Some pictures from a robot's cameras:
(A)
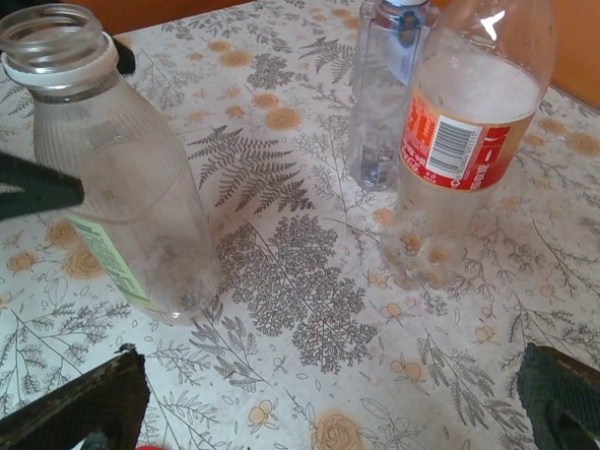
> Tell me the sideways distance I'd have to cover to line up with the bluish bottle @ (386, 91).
The off-center distance of the bluish bottle @ (386, 91) from the gripper centerline is 1.6 inches right.
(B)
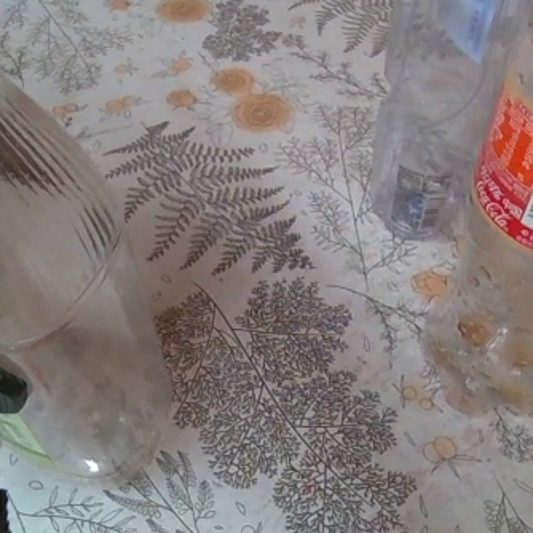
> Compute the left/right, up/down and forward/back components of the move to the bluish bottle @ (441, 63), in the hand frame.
The TCP reaches the bluish bottle @ (441, 63) after a tool-frame translation of 2.4 inches right, 1.8 inches up and 8.2 inches forward.
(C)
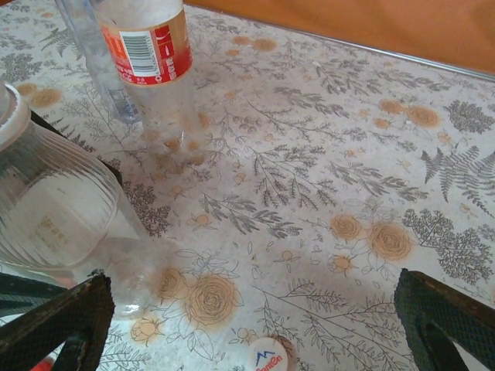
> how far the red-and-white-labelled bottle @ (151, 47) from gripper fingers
Right now, the red-and-white-labelled bottle @ (151, 47) is 7.3 inches from the gripper tips.
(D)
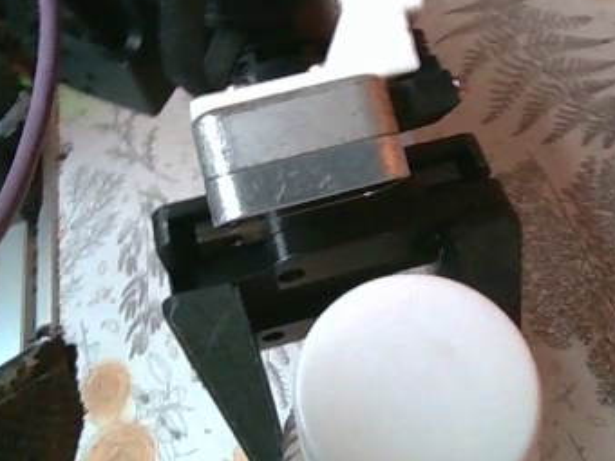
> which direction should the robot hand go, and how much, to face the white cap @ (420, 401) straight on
To line the gripper up with the white cap @ (420, 401), it should move 0.4 inches right and 0.5 inches down.
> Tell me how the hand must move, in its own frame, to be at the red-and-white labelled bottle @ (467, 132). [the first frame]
Seen from the gripper's frame, the fingertips reach the red-and-white labelled bottle @ (467, 132) by moving 2.5 inches right, 1.3 inches up and 4.5 inches forward.
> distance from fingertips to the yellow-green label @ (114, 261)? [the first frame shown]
The separation between the fingertips and the yellow-green label @ (114, 261) measures 6.9 inches.
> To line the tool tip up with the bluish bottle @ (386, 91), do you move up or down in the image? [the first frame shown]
To face the bluish bottle @ (386, 91) head-on, the arm should shift in its camera frame up.
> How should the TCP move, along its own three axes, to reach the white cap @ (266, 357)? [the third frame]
The hand-frame displacement from the fingertips to the white cap @ (266, 357) is 0.4 inches right, 5.3 inches down and 2.6 inches forward.
